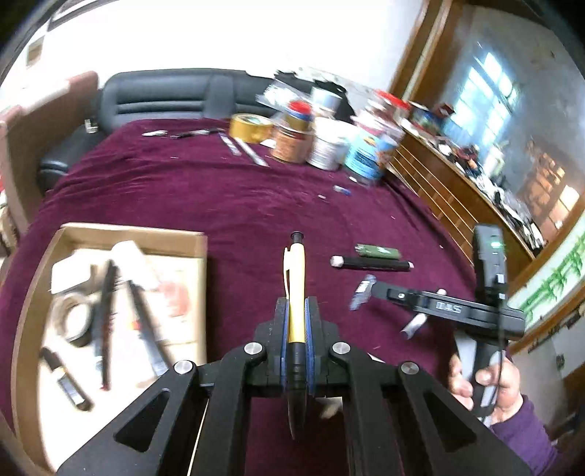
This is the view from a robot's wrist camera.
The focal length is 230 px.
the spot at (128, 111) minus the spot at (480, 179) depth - 20.5 centimeters
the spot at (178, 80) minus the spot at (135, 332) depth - 81.7 centimeters
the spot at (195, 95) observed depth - 106.2 centimeters
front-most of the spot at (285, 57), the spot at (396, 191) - the spot at (396, 191)
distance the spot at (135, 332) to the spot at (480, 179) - 121.6 centimeters
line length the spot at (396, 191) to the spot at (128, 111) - 149.2 centimeters
